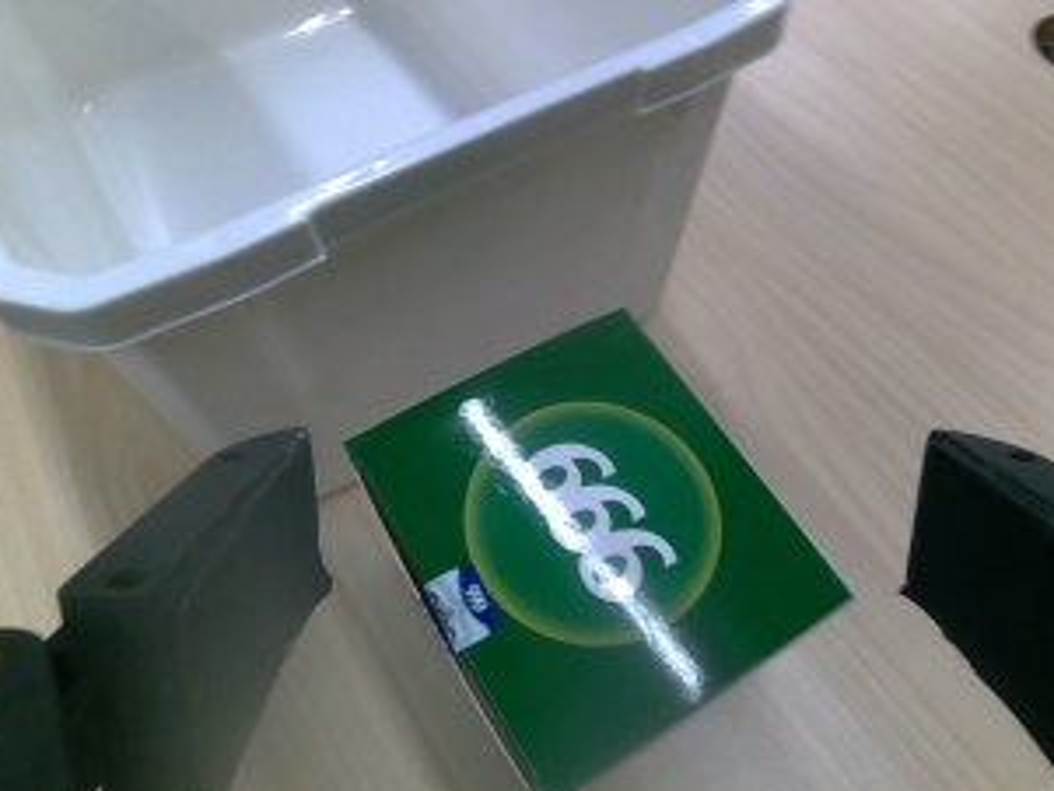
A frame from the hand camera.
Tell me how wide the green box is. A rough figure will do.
73 millimetres.
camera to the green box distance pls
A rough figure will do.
153 millimetres.
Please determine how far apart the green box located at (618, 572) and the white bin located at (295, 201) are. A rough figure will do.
92 millimetres.
